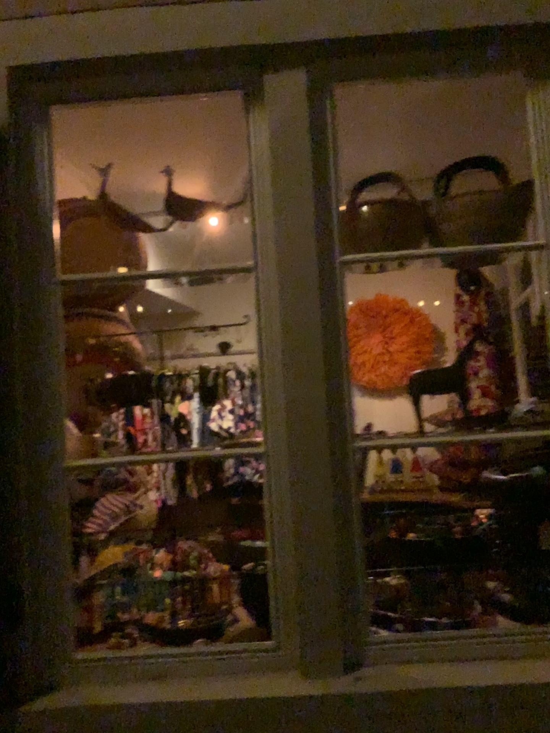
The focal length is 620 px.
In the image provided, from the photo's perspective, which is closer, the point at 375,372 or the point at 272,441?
the point at 272,441

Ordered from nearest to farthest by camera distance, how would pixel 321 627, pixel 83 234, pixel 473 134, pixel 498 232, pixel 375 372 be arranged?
pixel 321 627
pixel 498 232
pixel 83 234
pixel 473 134
pixel 375 372

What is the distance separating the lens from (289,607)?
1.48 m

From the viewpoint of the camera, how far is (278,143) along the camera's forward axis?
1.55 metres

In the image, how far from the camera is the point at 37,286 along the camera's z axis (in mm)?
1553

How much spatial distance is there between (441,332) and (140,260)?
2.22 m

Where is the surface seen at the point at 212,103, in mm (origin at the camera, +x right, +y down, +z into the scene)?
(-229, -946, 2281)

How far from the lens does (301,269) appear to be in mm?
1521

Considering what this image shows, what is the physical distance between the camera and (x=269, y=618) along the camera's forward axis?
163 centimetres

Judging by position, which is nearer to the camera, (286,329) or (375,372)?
(286,329)

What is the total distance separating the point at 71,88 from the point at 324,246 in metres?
0.77

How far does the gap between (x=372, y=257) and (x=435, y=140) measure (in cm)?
124

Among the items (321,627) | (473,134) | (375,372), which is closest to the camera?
(321,627)

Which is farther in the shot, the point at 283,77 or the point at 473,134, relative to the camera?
the point at 473,134

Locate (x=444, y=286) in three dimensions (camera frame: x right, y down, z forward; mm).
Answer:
(1088, -461, 3936)

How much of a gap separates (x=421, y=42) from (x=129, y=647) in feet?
5.76

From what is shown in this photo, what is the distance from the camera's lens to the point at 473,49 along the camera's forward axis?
5.07 feet

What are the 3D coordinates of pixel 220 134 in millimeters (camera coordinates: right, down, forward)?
(-218, -918, 2523)

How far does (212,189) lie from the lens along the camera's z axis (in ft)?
10.0

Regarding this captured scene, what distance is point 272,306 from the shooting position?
5.01 feet

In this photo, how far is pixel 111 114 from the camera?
88.0 inches

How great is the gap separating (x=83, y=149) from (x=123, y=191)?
497 mm

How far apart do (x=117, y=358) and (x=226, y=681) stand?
1213 mm
